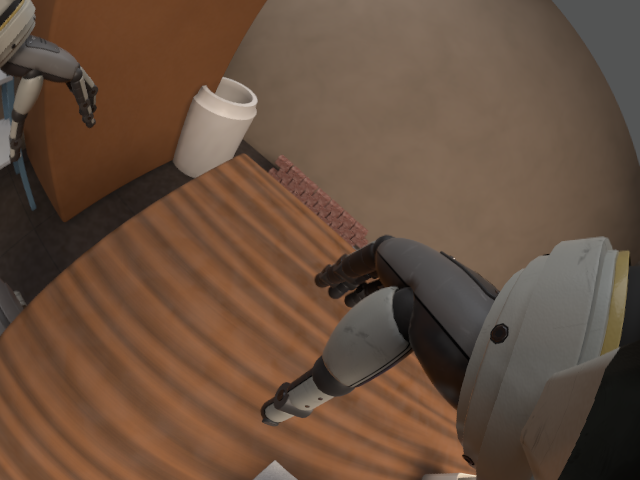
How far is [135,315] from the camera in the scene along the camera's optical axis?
26.3 centimetres

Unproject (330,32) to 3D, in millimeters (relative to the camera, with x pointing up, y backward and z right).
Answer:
(1367, -1271, 69)

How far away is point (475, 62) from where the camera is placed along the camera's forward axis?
1.075 m

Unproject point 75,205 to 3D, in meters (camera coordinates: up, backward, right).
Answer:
(0.162, -0.781, -1.146)

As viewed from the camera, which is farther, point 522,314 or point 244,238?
point 244,238

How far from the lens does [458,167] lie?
150.1cm

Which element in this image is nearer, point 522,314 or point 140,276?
point 522,314

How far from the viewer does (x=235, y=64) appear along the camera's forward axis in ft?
5.189

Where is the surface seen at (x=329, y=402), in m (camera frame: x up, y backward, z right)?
(-0.268, -0.357, 0.016)

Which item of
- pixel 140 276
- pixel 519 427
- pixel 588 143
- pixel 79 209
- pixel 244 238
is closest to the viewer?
pixel 519 427

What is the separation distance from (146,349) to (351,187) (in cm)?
177.7

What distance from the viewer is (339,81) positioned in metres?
1.460

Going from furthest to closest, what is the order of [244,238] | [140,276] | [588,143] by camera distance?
[588,143] → [244,238] → [140,276]

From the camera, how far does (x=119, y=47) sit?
0.475 metres

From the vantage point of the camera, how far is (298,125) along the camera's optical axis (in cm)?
173.7

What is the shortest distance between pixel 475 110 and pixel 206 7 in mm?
1575

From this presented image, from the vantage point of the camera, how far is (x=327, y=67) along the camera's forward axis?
1.426 m

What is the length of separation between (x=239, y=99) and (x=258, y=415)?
164.5cm

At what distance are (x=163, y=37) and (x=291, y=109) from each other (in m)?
1.159

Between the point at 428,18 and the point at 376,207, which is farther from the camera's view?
the point at 376,207

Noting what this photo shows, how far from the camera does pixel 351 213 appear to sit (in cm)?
200.5

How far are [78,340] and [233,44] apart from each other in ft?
4.543

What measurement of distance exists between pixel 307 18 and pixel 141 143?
4.347ft
